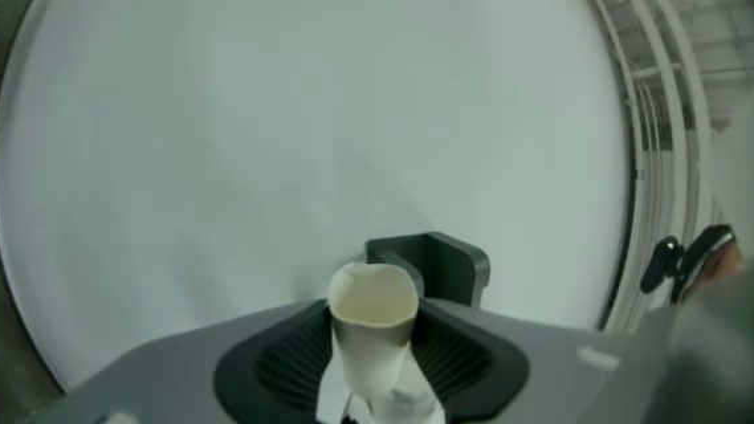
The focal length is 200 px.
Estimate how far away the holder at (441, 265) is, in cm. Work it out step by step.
Real size: about 13.1 cm
Opposite edges: (368, 240), (486, 285)
Size in the image = sqrt((486 - 368)^2 + (285 - 240)^2) = 126 px
Depth = focal length * real size / size in the image = 200 * 13.1 / 126 = 20.8 cm
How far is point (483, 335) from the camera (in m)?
0.062
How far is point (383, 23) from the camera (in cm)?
20.4
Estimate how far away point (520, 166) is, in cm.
25.0
